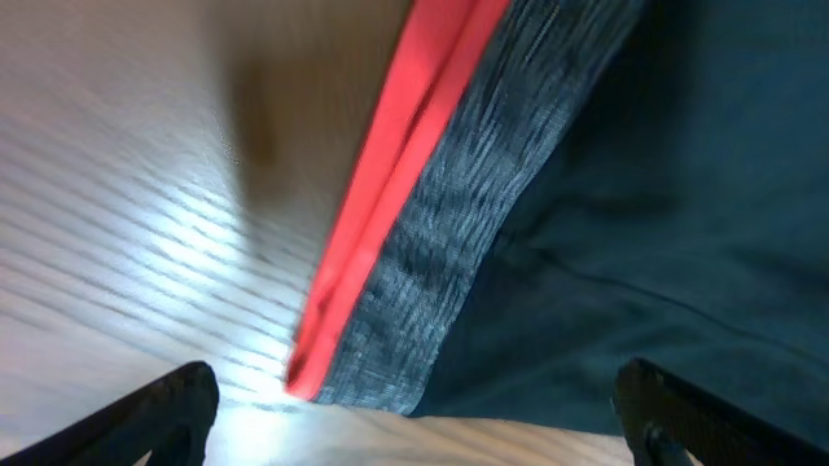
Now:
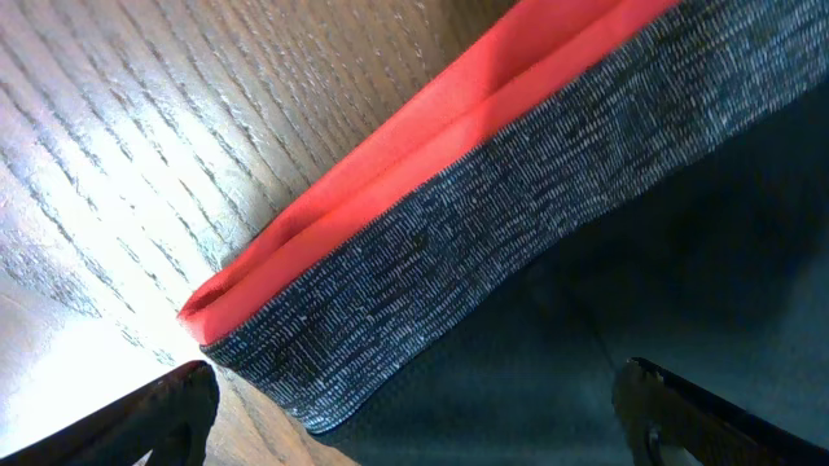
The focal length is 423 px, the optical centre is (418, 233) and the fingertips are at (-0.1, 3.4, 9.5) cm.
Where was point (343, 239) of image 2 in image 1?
[356, 297]
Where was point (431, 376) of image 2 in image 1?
[465, 348]
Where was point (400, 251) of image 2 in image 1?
[399, 283]
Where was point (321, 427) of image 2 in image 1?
[409, 410]
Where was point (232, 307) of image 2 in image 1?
[314, 371]
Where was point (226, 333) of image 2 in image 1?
[318, 387]
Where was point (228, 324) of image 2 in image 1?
[317, 381]
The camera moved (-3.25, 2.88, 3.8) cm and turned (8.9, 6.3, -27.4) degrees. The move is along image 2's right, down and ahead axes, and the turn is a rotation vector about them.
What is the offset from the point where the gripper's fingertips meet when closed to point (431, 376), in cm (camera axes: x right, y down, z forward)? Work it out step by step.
In image 1: (465, 348)
Lens distortion: small
With the camera's turn undone = (465, 348) rotated by (-8.9, -6.3, 27.4) degrees = (344, 418)
Parallax in x = 344 - 431 = -87 px
Pixels from centre = 344 - 418 = -74 px
Depth = (focal length * move right - pixels from centre * move ahead) / parallax = (423 * (-3.25) - (-74) * 3.8) / (-87) = (-1374.75 - (-281.2)) / (-87) = -1093.55 / (-87) = 12.6 cm
Right of the camera = (x - centre x) * depth / focal length = (431 - 418) * 12.6 / 423 = 0.4 cm
Down from the camera = (y - centre y) * depth / focal length = (376 - 233) * 12.6 / 423 = 4.3 cm
From the fingertips = (right, down, depth) - fingertips = (0.4, 4.3, 12.6) - (-0.1, 3.4, 9.5) = (0.5, 0.9, 3.1) cm
Between the fingers? no
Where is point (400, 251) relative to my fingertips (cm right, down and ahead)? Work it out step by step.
In image 1: (399, 283)
Lens distortion: small
With the camera's turn undone = (399, 283) rotated by (-8.9, -6.3, 27.4) degrees = (315, 324)
Parallax in x = 315 - 400 = -85 px
Pixels from centre = 315 - 418 = -103 px
Depth = (focal length * move right - pixels from centre * move ahead) / parallax = (423 * (-3.25) - (-103) * 3.8) / (-85) = (-1374.75 - (-391.4)) / (-85) = -983.35 / (-85) = 11.6 cm
Right of the camera = (x - centre x) * depth / focal length = (400 - 418) * 11.6 / 423 = -0.5 cm
Down from the camera = (y - centre y) * depth / focal length = (251 - 233) * 11.6 / 423 = 0.5 cm
From the fingertips = (right, down, depth) - fingertips = (-0.5, 0.5, 11.6) - (-0.1, 3.4, 9.5) = (-0.4, -2.9, 2.1) cm
Between the fingers? no
